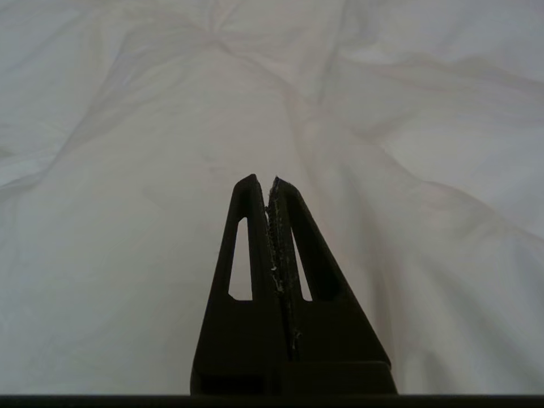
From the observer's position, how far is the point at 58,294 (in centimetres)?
16.5

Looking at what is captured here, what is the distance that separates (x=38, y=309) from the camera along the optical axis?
0.164 m

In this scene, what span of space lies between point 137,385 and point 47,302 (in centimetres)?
5.8

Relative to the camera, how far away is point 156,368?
0.524 ft

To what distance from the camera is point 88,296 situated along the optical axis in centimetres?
16.5

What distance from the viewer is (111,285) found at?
170 mm

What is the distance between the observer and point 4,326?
162 millimetres

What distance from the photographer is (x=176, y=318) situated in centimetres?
17.0

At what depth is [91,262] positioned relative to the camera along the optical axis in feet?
0.572

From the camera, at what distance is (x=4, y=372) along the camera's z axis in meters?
0.158

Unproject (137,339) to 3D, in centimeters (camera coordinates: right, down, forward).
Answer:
(-6.2, 6.2, 16.2)

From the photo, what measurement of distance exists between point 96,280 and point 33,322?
34 mm

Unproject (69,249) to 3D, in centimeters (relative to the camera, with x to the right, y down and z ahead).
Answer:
(-10.2, 2.3, 17.5)

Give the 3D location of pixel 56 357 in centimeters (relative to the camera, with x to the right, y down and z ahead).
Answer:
(-9.9, 7.1, 15.9)
